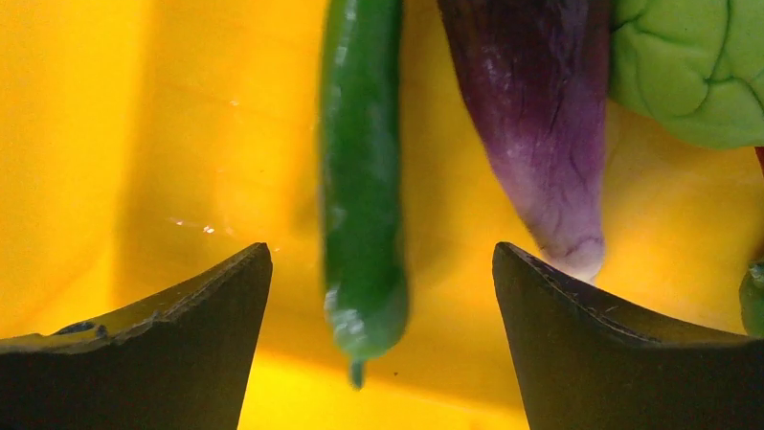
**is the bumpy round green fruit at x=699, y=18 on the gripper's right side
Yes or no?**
Yes.

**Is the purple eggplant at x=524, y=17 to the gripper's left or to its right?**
Right.

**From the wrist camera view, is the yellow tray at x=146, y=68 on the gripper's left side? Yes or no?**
Yes.

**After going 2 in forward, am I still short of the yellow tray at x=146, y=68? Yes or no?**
No.

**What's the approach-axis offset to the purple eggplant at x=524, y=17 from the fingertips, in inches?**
Approximately 0.6 in.

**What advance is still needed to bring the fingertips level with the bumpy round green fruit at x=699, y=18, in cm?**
Approximately 0.6 cm.

